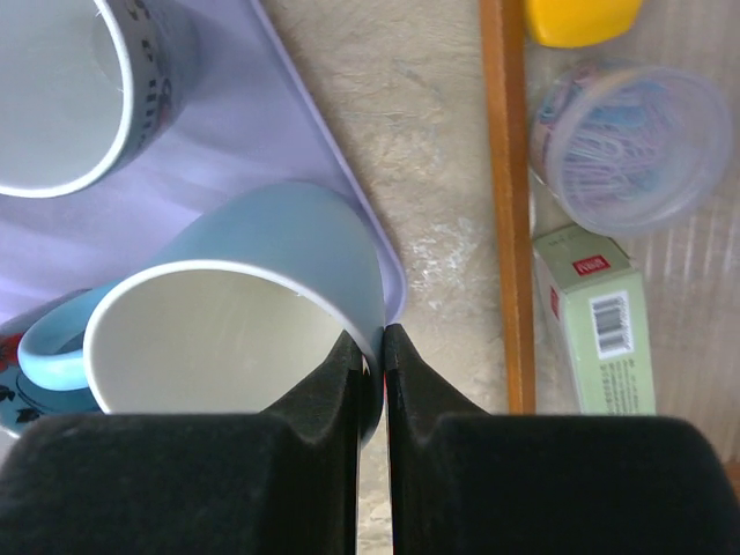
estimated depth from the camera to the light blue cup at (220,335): 17.3 centimeters.
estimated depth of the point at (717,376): 28.2 centimeters.
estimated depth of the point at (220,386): 16.6 centimeters.
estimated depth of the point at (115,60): 18.5 centimeters.
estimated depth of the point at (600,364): 20.1 centimeters.
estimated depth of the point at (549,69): 19.3 centimeters.
